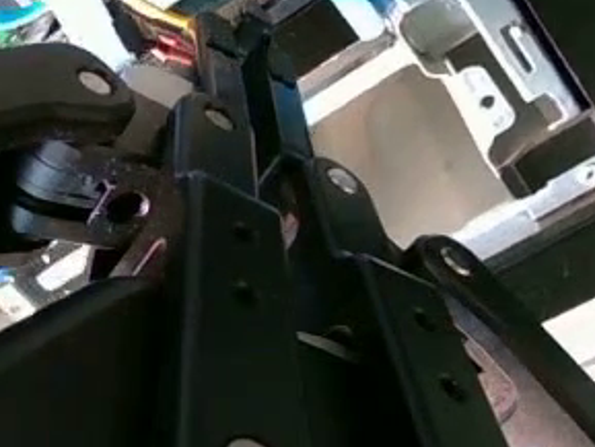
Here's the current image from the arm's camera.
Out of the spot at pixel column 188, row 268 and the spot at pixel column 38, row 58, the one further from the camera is the spot at pixel column 38, row 58.
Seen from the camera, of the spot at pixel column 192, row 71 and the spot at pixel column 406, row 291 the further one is the spot at pixel column 192, row 71.
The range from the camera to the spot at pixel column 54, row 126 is 9.9 centimeters.
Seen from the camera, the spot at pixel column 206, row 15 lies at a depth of 15.4 centimeters.
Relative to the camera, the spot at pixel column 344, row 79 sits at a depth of 17.6 centimeters.
